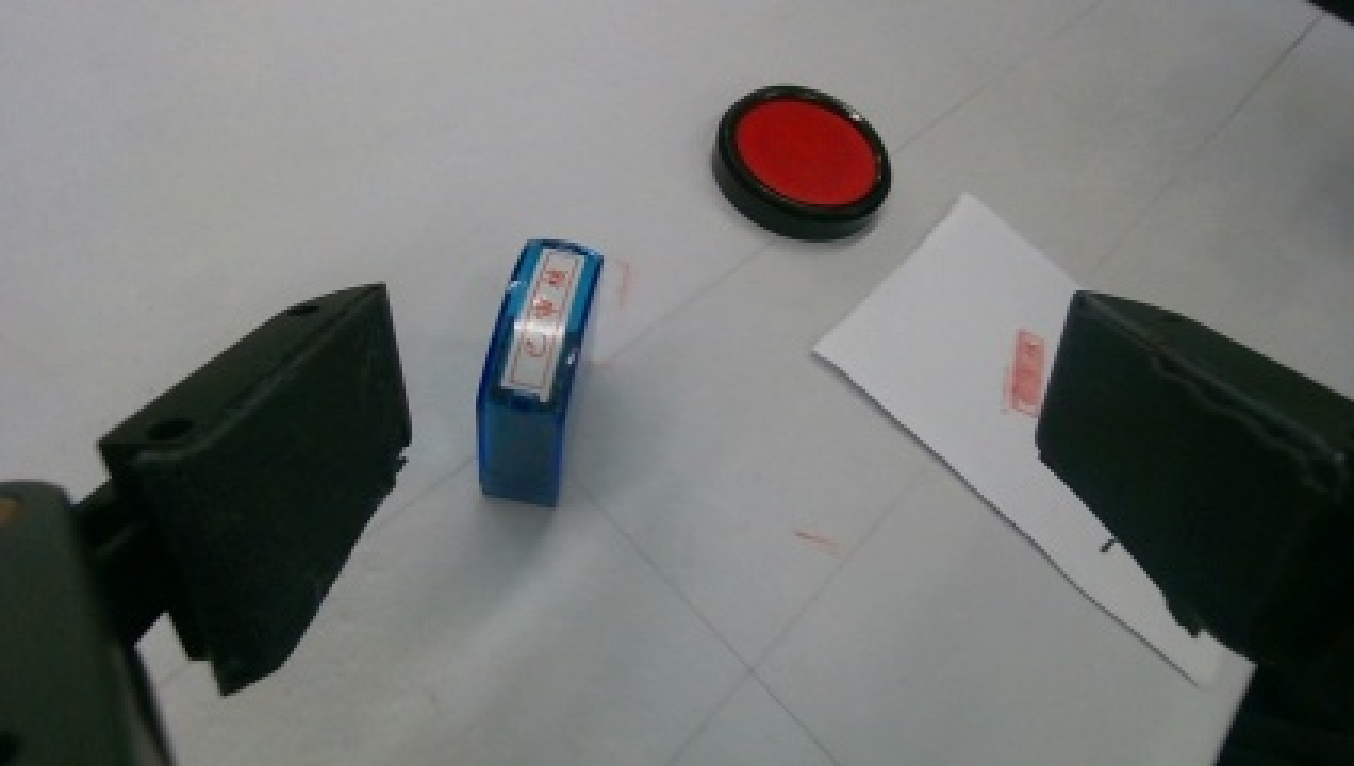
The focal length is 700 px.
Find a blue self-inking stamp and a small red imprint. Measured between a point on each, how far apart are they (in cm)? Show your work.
Blue self-inking stamp: at (534, 359), depth ≈ 14.7 cm
Small red imprint: at (1026, 365), depth ≈ 24.6 cm
Gap in the image plane ≈ 15.5 cm
Depth gap = 24.6 - 14.7 = 9.9 cm
Straight-line distance = sqrt(gap in the image plane^2 + depth gap^2) = sqrt(15.5^2 + 9.9^2) = 18.4 cm
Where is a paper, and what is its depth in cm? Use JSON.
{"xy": [946, 343], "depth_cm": 24.4}
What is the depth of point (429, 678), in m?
0.163
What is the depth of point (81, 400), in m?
0.179
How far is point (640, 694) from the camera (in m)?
0.170
